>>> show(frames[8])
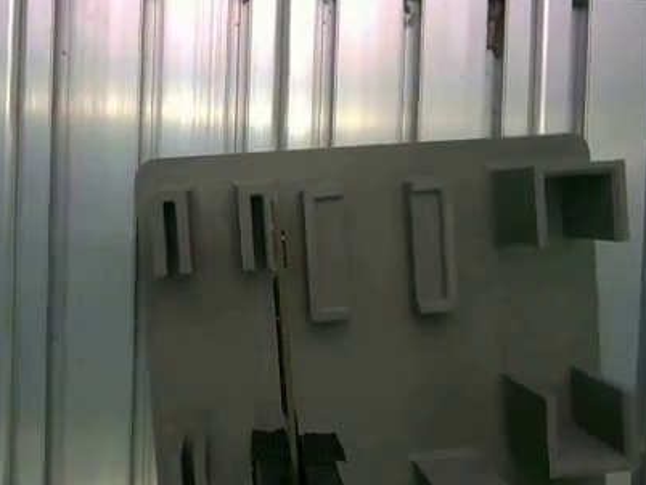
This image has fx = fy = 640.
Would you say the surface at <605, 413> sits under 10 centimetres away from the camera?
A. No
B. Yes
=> A.
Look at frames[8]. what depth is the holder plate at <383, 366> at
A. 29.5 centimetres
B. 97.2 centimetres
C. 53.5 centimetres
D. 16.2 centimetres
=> A.
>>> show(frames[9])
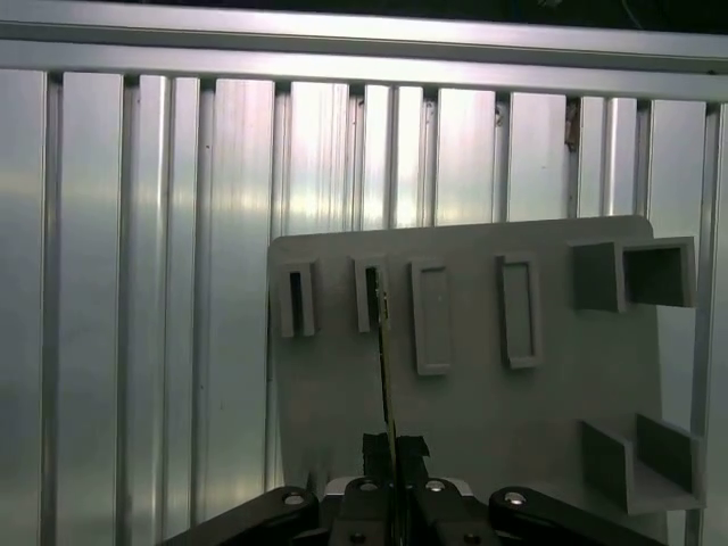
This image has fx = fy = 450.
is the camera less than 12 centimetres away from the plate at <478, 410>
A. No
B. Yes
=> A.
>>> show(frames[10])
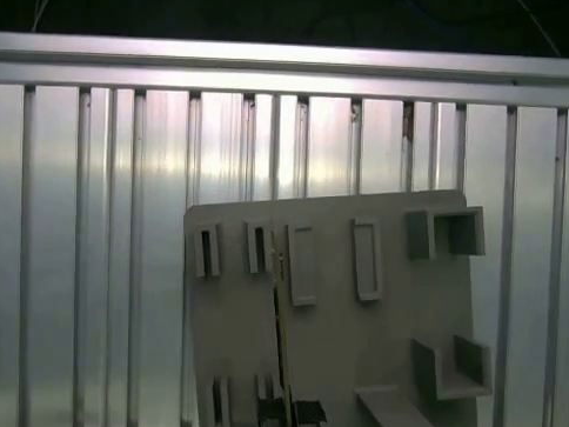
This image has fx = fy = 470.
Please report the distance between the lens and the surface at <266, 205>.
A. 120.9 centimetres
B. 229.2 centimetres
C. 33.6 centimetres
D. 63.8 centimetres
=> C.
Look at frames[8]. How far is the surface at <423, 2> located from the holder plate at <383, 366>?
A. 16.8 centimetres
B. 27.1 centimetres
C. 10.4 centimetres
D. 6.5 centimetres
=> A.
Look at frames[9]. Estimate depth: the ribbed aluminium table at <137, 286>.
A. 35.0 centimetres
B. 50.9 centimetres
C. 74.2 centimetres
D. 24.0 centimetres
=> D.
